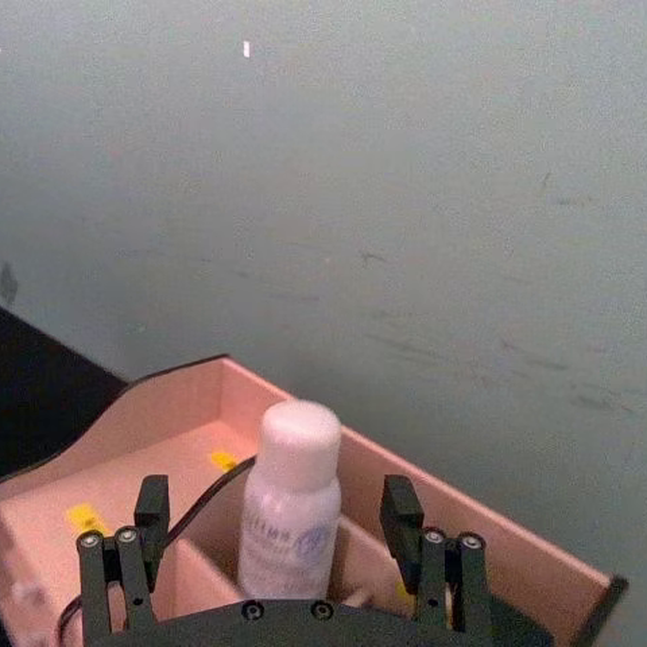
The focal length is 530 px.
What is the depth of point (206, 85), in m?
0.451
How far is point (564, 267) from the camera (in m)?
0.304
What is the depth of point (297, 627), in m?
0.099
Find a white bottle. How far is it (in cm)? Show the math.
Location: (291, 499)
Edge pixels: (244, 496), (340, 504)
Apparent size = √((340 - 244)² + (504 - 496)²) = 96 px
True size ≈ 4.3 cm
Distance from the camera = focal length · true size / apparent size = 530 · 4.3 / 96 = 23.7 cm
